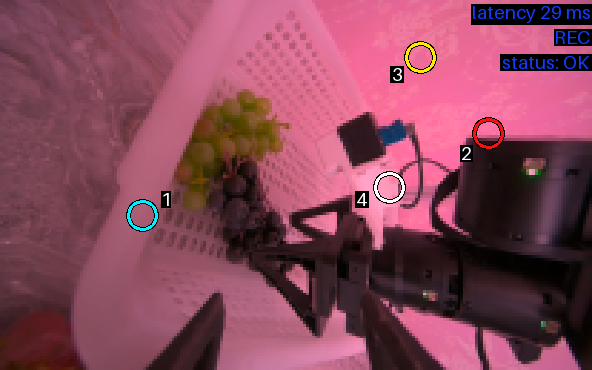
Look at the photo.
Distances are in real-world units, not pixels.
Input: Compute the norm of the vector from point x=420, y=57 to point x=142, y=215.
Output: Around 49.7cm.
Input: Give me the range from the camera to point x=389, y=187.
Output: Around 18.1cm.
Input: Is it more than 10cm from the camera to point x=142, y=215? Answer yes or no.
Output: No.
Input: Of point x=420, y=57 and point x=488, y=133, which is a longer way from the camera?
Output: Point x=488, y=133.
